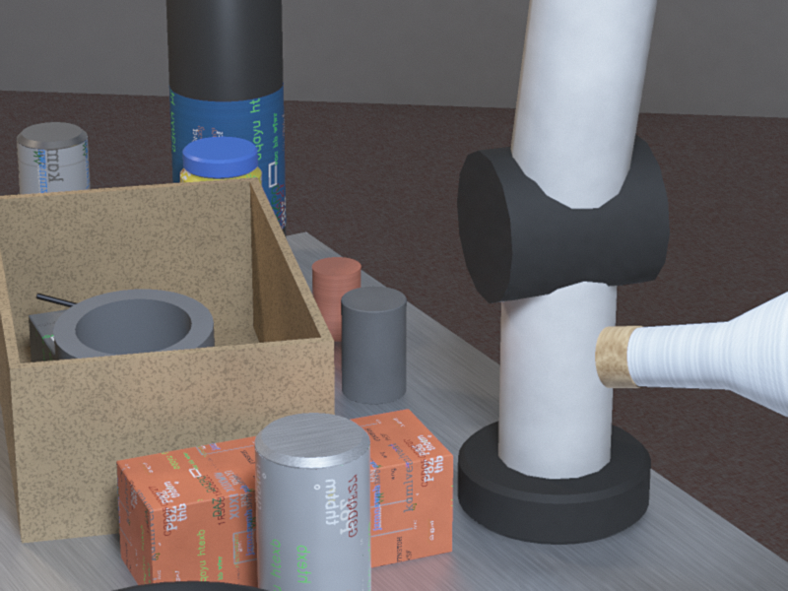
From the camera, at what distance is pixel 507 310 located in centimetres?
149.9

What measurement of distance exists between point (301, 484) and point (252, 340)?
0.446 metres

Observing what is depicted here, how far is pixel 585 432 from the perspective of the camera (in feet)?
4.964

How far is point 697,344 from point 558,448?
15.00 inches

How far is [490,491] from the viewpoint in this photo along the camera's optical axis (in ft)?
4.969

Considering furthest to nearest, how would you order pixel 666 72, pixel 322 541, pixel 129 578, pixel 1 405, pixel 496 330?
pixel 666 72, pixel 496 330, pixel 1 405, pixel 129 578, pixel 322 541

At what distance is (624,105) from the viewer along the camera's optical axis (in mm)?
1412

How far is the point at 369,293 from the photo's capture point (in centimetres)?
170.2

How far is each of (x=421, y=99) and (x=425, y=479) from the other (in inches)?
126.93

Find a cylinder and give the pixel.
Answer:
(373, 345)

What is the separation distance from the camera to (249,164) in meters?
1.787

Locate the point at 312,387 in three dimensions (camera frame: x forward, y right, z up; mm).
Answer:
(1517, -51, -58)

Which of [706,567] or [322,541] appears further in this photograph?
[706,567]

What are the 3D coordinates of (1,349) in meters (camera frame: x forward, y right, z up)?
(1.589, -0.257, -0.035)

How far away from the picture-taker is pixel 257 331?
179.5 cm

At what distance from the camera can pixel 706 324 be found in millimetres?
1150

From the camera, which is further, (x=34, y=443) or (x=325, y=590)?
(x=34, y=443)

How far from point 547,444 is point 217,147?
1.377ft
